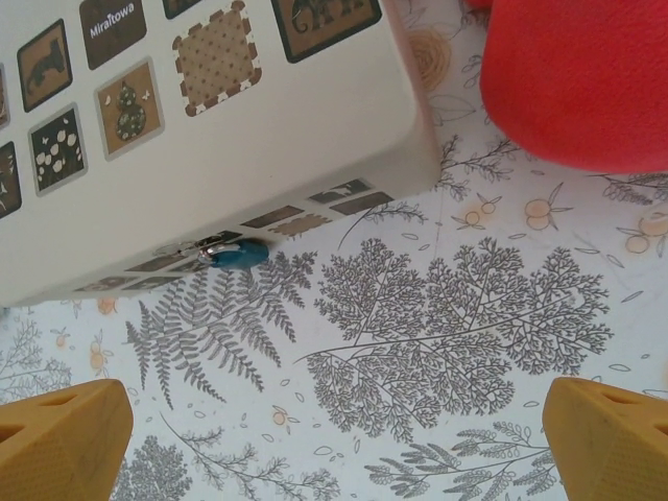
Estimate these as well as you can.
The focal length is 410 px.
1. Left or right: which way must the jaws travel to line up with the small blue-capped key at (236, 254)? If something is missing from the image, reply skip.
left
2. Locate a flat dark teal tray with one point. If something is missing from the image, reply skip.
skip
